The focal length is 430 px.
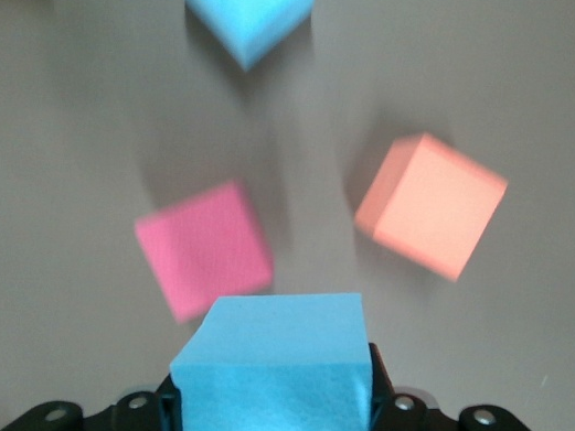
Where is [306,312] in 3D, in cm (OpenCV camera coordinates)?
(0.7, 3.5, 15.2)

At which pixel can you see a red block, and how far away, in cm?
[204, 249], 24.2 cm

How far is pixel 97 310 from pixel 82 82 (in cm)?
15.5

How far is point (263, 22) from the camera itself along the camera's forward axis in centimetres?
23.7

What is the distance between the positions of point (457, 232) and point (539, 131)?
0.405 ft

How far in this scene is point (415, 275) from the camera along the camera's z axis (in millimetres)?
309

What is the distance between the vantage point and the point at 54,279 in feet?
0.98

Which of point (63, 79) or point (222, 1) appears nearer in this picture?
point (222, 1)

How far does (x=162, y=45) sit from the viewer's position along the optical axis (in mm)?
286

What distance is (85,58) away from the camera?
0.935 ft

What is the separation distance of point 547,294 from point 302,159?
0.21m

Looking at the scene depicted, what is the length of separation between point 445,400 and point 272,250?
7.01 inches

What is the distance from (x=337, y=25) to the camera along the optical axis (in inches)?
11.34

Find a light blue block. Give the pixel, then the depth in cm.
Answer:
(274, 388), 11.6 cm

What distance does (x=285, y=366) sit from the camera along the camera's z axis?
0.377 feet

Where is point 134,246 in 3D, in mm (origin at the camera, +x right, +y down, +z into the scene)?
(-105, 21, 299)

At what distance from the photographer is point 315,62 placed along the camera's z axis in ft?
0.95

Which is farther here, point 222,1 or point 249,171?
point 249,171

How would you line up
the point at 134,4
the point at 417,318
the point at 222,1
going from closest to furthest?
the point at 222,1 → the point at 134,4 → the point at 417,318
